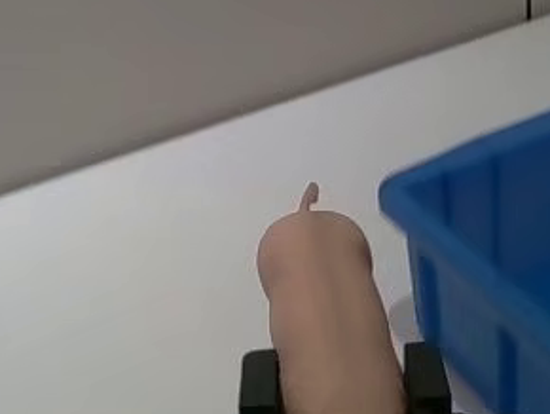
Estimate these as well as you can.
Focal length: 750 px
> which one is more distant the pig doll at pixel (332, 344) or the spot at pixel (184, 213)
A) the spot at pixel (184, 213) B) the pig doll at pixel (332, 344)
A
> I need to know: is the box at pixel (513, 149) over 0.19 meters from the camera?
A) No B) Yes
B
> What's the range from the camera to the spot at pixel (450, 128)?
A) 0.224 meters B) 0.448 meters
B
> Which is further off, the spot at pixel (135, 207) or the spot at pixel (120, 287)?
A) the spot at pixel (120, 287) B) the spot at pixel (135, 207)
B
> How far apart, point to point, are the spot at pixel (526, 221) and the box at pixel (513, 149)?
A) 0.037 meters B) 0.054 meters
A
> If I'm looking through this camera, how far away is the spot at pixel (378, 392)?
A) 0.166 meters B) 0.087 meters
A
> which one is more distant the spot at pixel (300, 111) or the spot at pixel (526, 221)
A) the spot at pixel (300, 111) B) the spot at pixel (526, 221)
A
> Estimate the true distance between the spot at pixel (378, 392) and the pig doll at pixel (332, 344). I need it in metres.
0.014 meters
